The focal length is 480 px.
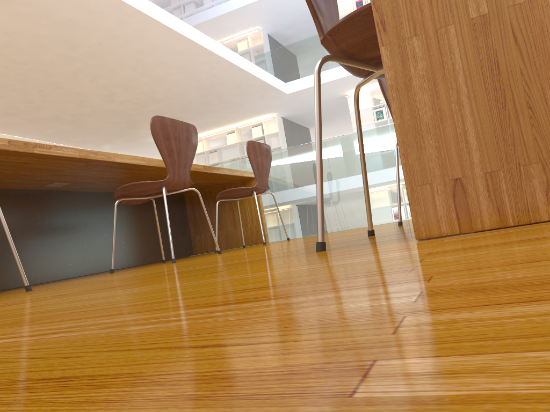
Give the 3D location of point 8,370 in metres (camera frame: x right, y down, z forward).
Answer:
(-0.11, 0.07, 0.20)

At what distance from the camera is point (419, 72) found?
2.06ft

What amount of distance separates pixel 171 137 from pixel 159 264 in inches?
27.7

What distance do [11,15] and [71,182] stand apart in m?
3.87

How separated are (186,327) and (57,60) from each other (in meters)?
7.48

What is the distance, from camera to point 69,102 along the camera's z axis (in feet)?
27.0

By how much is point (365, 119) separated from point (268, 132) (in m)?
2.31

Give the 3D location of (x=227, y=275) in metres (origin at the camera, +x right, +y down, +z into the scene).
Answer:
(-0.06, 0.09, 0.59)

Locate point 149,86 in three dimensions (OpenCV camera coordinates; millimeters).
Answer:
(-2125, -2024, 8069)

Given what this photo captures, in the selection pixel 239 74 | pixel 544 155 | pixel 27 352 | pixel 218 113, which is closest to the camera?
pixel 27 352

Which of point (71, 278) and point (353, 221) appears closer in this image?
point (71, 278)

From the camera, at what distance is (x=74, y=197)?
3.12 meters

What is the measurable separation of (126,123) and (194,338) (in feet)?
33.1

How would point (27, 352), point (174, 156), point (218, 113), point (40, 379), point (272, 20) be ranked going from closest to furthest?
point (40, 379), point (27, 352), point (174, 156), point (218, 113), point (272, 20)

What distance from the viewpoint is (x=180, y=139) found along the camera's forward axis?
235 cm

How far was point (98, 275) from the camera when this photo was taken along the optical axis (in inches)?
89.2

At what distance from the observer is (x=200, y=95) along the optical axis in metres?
8.74

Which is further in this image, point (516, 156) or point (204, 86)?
point (204, 86)

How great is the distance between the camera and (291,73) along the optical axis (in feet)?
30.7

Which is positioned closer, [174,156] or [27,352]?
[27,352]

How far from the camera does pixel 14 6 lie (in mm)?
5373

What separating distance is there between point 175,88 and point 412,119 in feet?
26.6

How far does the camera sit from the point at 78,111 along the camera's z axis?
8703mm
